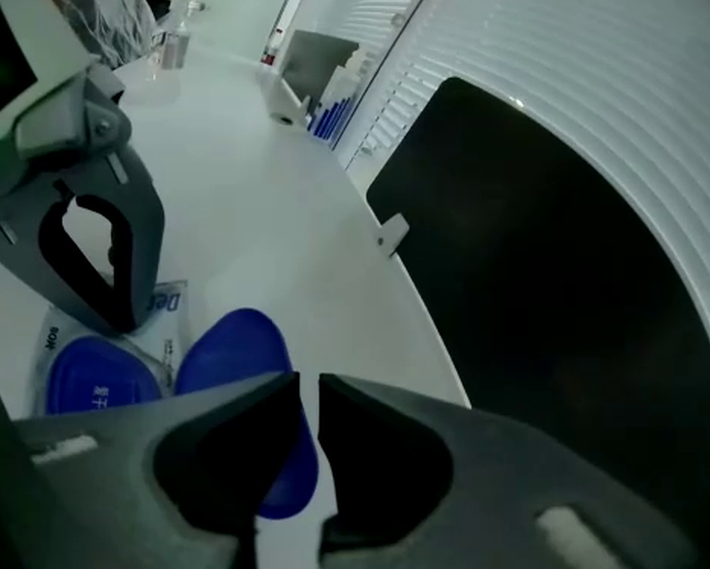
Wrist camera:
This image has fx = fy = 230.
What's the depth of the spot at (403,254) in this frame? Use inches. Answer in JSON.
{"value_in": 13.1}
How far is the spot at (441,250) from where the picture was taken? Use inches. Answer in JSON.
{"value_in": 11.3}
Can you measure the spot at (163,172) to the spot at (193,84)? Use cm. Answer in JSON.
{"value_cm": 46.9}
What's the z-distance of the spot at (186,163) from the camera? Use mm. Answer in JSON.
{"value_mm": 231}
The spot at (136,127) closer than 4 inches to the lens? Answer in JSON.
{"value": false}
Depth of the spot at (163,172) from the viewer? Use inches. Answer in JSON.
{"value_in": 8.0}
